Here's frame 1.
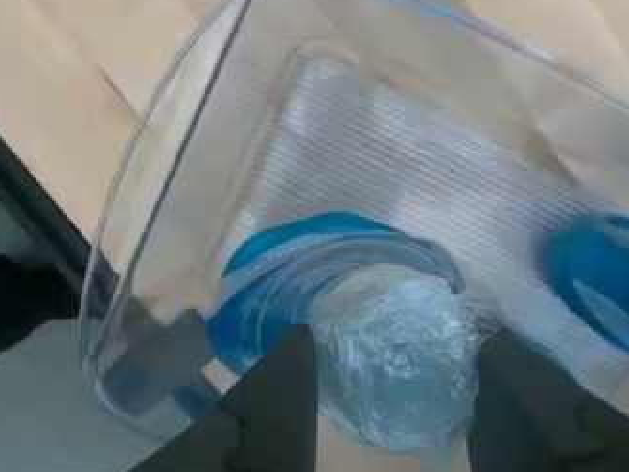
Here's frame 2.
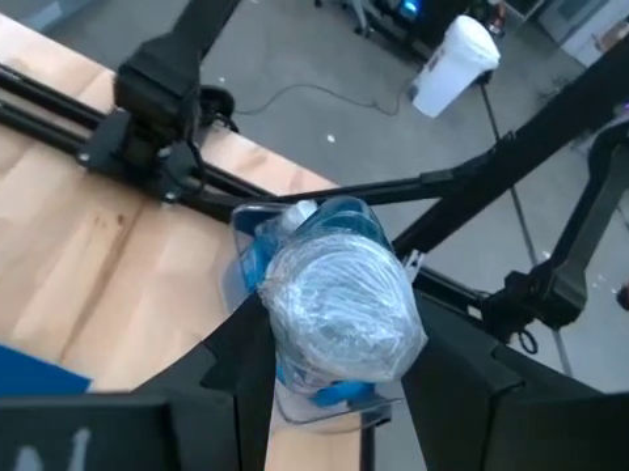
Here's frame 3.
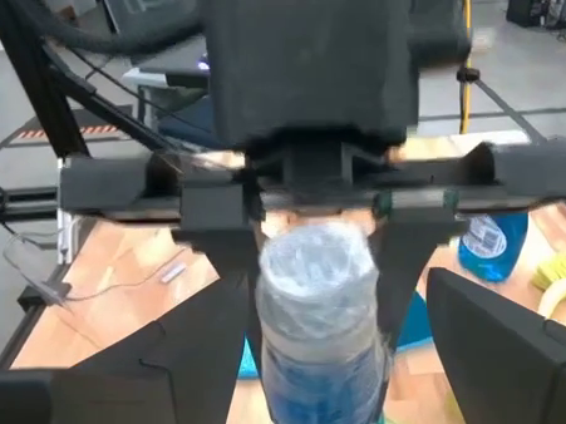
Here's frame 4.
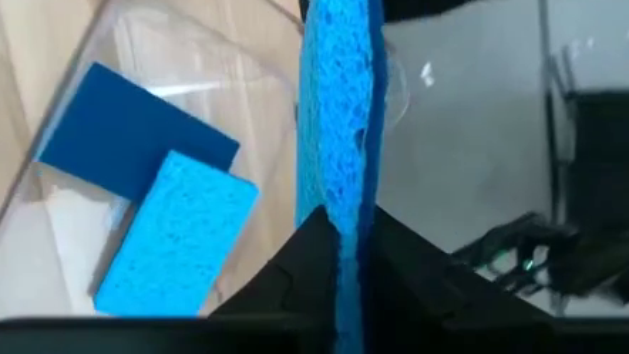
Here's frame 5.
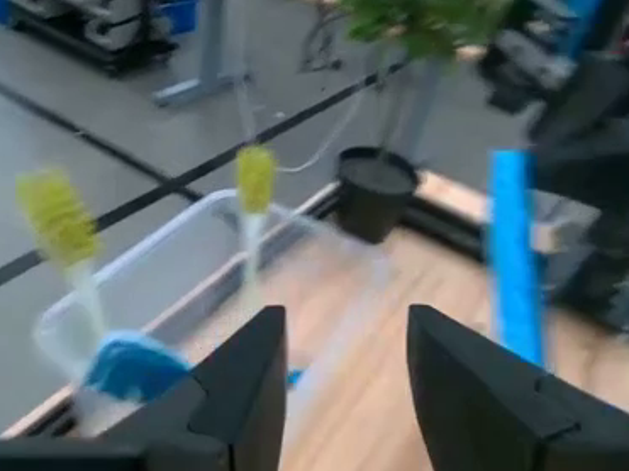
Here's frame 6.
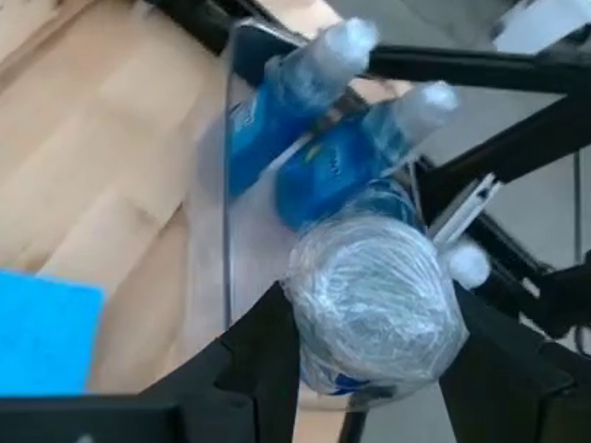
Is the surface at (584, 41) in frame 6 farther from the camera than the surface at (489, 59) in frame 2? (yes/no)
Yes
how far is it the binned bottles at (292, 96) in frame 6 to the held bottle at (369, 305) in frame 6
228 millimetres
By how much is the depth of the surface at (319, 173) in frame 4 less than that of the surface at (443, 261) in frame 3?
415 millimetres
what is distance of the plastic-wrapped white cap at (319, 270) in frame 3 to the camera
96 millimetres
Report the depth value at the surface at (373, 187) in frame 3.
149 millimetres
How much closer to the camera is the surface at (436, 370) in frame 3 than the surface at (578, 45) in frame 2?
4581 millimetres
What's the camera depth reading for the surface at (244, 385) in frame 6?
62 millimetres
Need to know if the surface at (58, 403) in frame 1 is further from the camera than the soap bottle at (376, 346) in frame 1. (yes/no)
Yes
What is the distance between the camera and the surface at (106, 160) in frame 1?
285 millimetres
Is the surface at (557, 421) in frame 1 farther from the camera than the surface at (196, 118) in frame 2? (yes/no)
No
